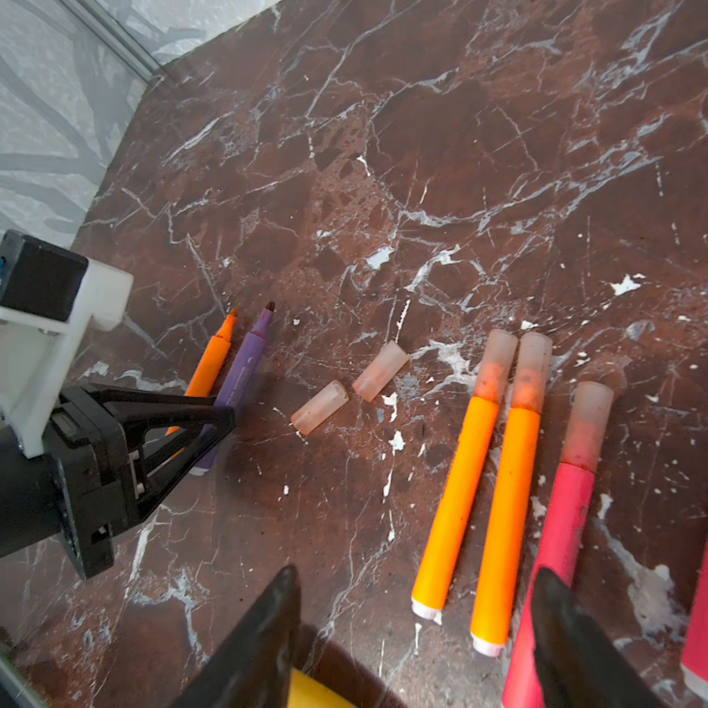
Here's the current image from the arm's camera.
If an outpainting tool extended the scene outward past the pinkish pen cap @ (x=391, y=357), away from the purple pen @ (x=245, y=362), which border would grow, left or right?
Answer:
Right
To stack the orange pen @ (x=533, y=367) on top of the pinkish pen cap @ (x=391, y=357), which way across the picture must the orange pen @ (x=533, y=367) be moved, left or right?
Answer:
Left
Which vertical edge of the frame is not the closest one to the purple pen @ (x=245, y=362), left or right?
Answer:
Right
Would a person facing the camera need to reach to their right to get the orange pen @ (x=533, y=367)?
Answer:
No
